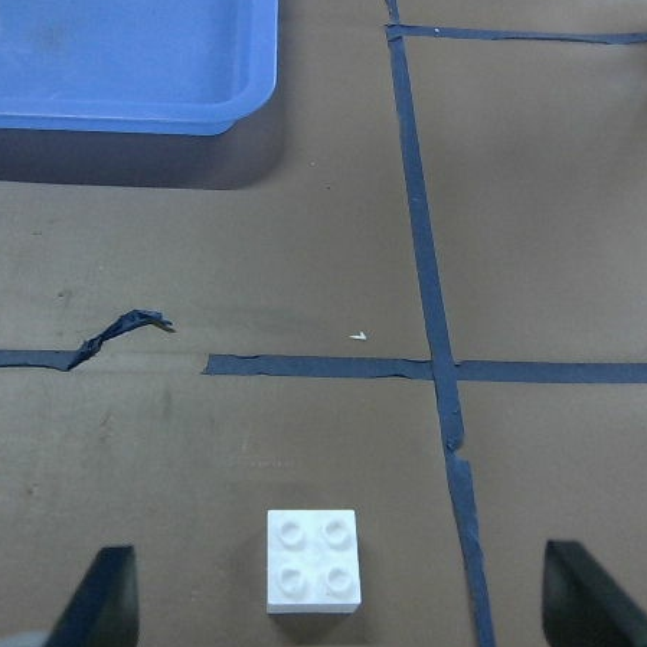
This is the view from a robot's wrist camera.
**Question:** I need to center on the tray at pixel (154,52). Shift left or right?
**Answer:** left

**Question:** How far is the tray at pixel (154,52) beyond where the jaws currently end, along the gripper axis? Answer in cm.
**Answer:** 26.1 centimetres

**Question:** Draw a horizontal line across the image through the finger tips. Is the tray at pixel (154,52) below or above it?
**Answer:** above

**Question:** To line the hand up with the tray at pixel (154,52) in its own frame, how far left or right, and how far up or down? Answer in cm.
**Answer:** 9.3 centimetres left and 19.6 centimetres up

